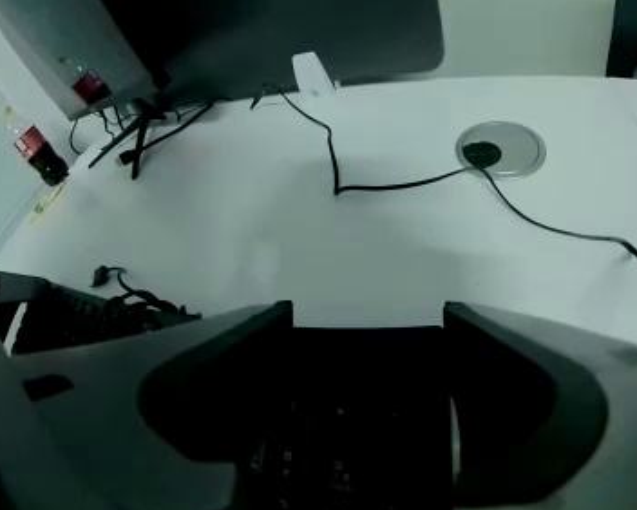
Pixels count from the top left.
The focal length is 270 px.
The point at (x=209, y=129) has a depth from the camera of 371 mm.
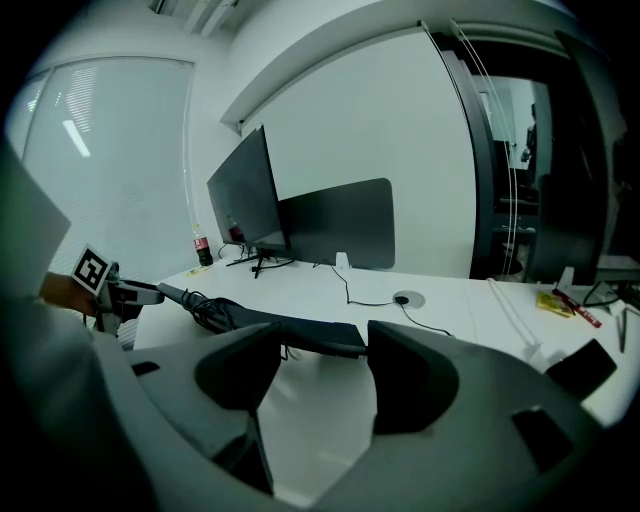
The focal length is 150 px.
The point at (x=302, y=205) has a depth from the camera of 495 mm.
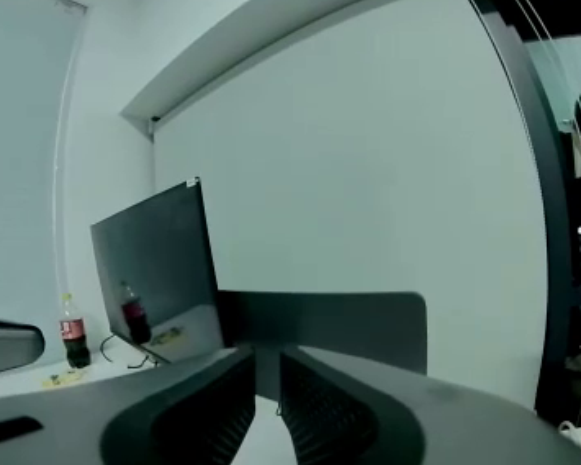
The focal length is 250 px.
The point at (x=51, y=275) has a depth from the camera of 680 mm.
